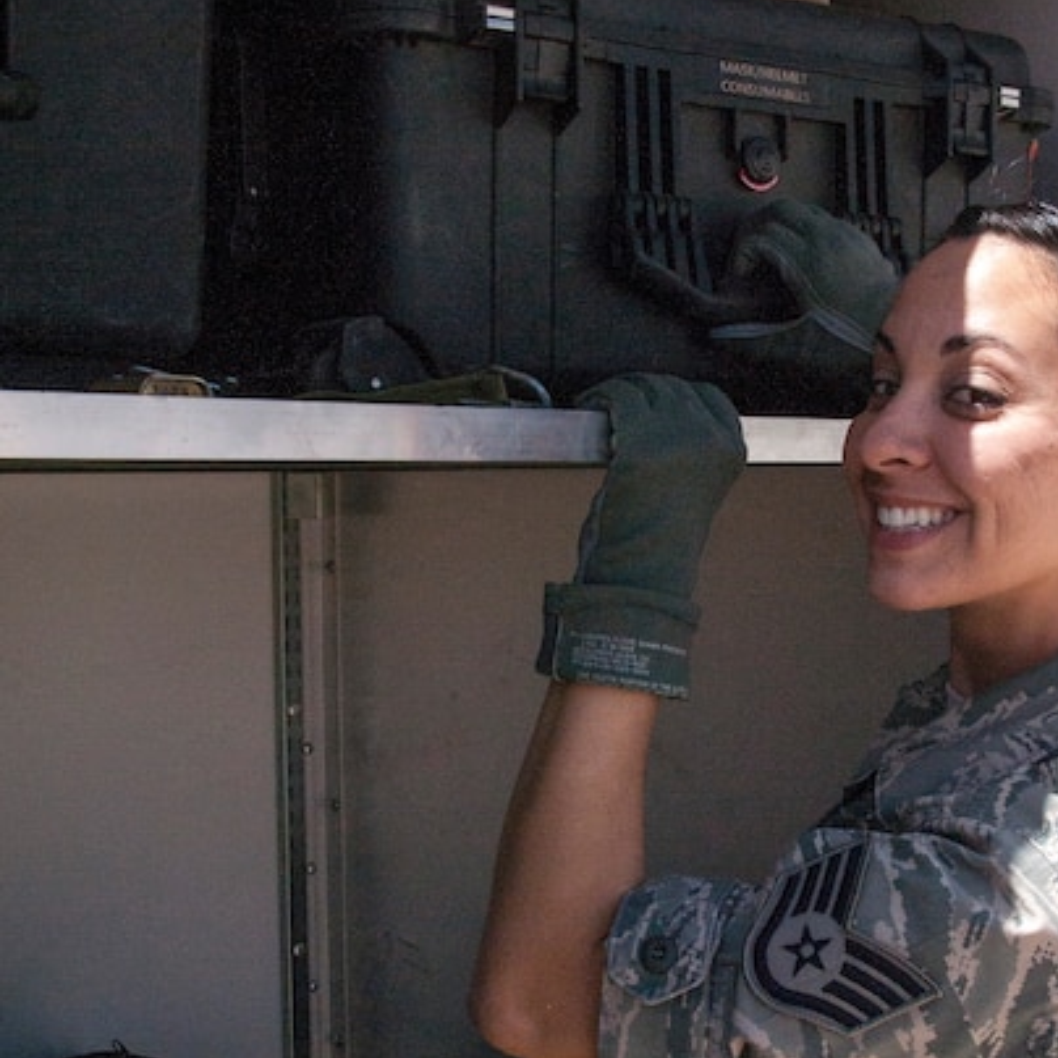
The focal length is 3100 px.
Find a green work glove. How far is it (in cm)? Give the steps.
Position in the image: (645, 538)
Edge pixels: (606, 682), (684, 383)
Apparent size = sqrt((684 - 606)^2 + (682 - 383)^2) = 309 px
Actual size: about 17.5 cm
Depth = focal length * actual size / apparent size = 3100 * 17.5 / 309 = 175.6 cm
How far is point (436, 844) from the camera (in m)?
2.495
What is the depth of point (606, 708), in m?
1.741
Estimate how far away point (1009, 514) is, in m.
1.758
